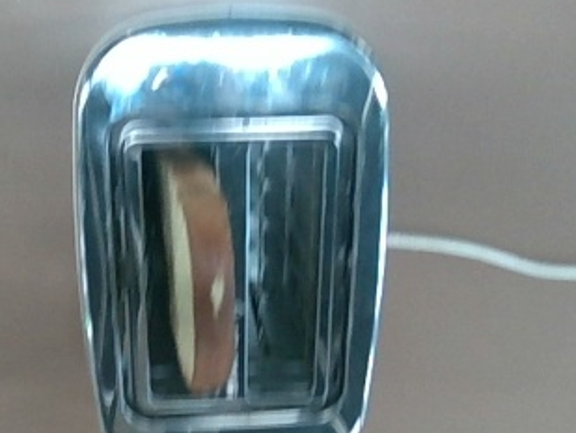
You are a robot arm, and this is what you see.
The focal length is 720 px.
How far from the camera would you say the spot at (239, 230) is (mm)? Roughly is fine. 365mm
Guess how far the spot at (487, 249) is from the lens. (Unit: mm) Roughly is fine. 585mm
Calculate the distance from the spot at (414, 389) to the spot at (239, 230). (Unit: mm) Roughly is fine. 310mm
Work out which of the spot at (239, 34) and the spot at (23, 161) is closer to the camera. the spot at (239, 34)
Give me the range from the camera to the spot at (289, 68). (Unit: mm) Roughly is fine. 338mm
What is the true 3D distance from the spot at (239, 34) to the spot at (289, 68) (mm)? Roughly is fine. 28mm
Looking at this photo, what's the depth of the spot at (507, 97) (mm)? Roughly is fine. 554mm
